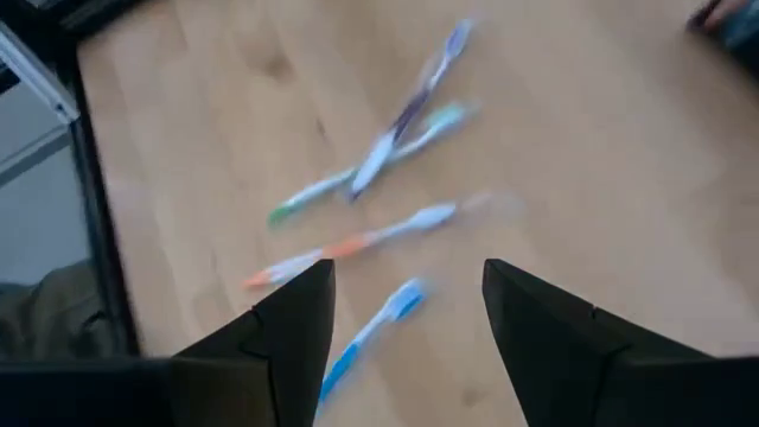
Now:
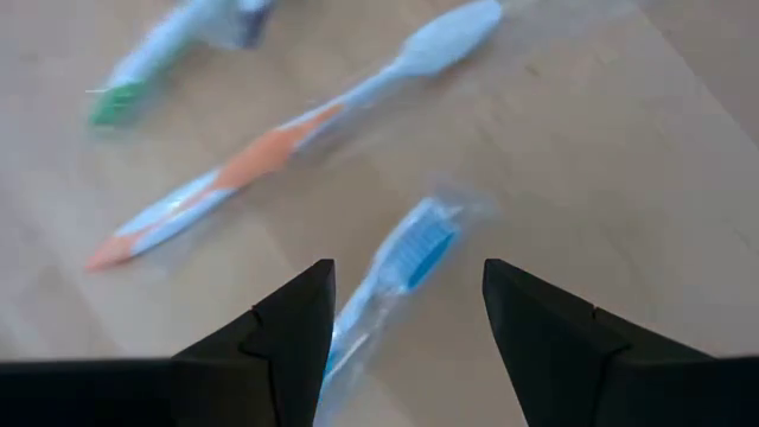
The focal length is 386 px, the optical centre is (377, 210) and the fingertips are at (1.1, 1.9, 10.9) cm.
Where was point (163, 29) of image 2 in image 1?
[316, 186]
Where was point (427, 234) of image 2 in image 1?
[409, 293]
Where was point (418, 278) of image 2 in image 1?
[402, 314]
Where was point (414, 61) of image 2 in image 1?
[417, 222]
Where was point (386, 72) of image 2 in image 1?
[405, 224]
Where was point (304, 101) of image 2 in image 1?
[369, 228]
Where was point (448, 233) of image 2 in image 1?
[419, 294]
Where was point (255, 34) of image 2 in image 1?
[354, 200]
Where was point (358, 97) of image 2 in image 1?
[392, 233]
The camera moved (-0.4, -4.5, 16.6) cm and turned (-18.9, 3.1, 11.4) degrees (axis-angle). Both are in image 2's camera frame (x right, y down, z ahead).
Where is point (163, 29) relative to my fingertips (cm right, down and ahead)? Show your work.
Match in image 1: (316, 186)
Lens distortion: small
Without the rotation = (316, 186) rotated by (18.9, -3.1, -11.4) degrees = (272, 67)
Shift in x = 272 - 163 = 109 px
Pixels from centre = 272 - 377 = -105 px
Depth = (focal length · move right - pixels from centre · move ahead) / shift = (386 · (-0.4) - (-105) · 16.6) / 109 = (-154.4 - (-1743)) / 109 = 1588.6 / 109 = 14.6 cm
Right of the camera = (x - centre x) · depth / focal length = (163 - 377) · 14.6 / 386 = -8.1 cm
Down from the camera = (y - centre y) · depth / focal length = (29 - 210) · 14.6 / 386 = -6.8 cm
Offset = (right, down, depth) - fingertips = (-8.1, -6.8, 14.6) - (1.1, 1.9, 10.9) = (-9.2, -8.7, 3.7) cm
Would closing now pinch that exact spot? no
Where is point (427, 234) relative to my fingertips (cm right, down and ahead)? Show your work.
Match in image 1: (409, 293)
Lens distortion: small
Without the rotation = (409, 293) rotated by (18.9, -3.1, -11.4) degrees = (391, 159)
Shift in y = 159 - 234 = -75 px
Pixels from centre = 159 - 210 = -51 px
Depth = (focal length · move down - pixels from centre · move ahead) / shift = (386 · (-4.5) - (-51) · 16.6) / (-75) = (-1737 - (-846.6)) / (-75) = -890.4 / (-75) = 11.9 cm
Right of the camera = (x - centre x) · depth / focal length = (427 - 377) · 11.9 / 386 = 1.5 cm
Down from the camera = (y - centre y) · depth / focal length = (234 - 210) · 11.9 / 386 = 0.7 cm
Offset = (right, down, depth) - fingertips = (1.5, 0.7, 11.9) - (1.1, 1.9, 10.9) = (0.4, -1.2, 1.0) cm
Would closing now pinch that exact spot? maybe
